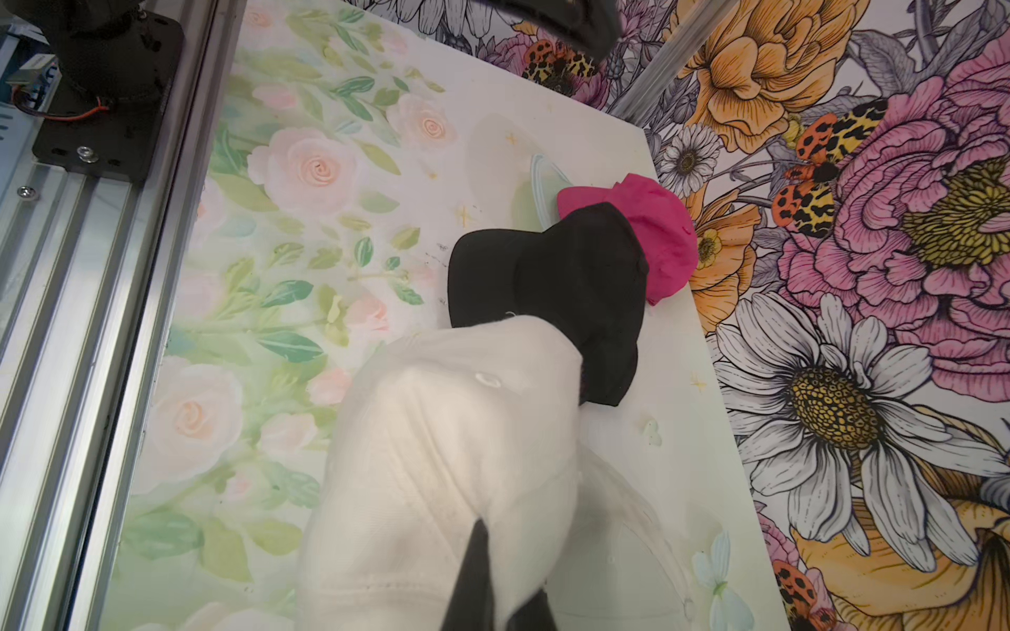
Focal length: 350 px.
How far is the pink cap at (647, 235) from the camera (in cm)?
52.2
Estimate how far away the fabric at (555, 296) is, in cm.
37.0
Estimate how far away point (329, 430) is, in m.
0.320
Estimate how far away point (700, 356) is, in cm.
57.9
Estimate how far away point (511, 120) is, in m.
0.577
